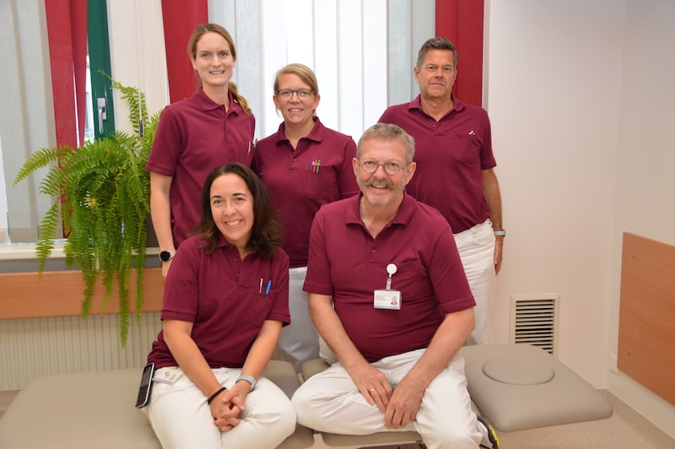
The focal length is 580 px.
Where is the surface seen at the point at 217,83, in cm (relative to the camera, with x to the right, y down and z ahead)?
(-48, -56, 231)

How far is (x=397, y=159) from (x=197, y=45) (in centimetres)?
95

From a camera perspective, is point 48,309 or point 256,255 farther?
point 48,309

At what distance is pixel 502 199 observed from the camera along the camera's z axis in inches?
123

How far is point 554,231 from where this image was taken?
3184 mm

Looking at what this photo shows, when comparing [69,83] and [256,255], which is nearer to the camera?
[256,255]

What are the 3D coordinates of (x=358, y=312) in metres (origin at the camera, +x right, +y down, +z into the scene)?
(0.07, 0.31, 2.05)

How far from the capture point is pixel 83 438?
69.6 inches

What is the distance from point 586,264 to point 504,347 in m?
1.14

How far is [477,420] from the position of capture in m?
1.87

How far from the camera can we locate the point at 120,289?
2701mm

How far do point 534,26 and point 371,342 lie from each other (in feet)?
6.45

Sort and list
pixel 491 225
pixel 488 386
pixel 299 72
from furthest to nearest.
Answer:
pixel 491 225, pixel 299 72, pixel 488 386

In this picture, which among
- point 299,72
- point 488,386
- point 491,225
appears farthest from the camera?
point 491,225

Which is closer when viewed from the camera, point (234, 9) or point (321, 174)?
point (321, 174)

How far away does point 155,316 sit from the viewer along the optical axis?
292 centimetres

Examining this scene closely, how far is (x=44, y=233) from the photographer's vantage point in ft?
8.65

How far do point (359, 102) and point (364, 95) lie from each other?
5cm

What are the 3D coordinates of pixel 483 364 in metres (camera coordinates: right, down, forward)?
(0.56, 0.53, 2.20)

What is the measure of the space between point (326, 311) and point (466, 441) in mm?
634

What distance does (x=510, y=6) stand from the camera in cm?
298

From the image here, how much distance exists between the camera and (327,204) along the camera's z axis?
2.20 metres

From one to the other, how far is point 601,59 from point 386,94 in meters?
1.15
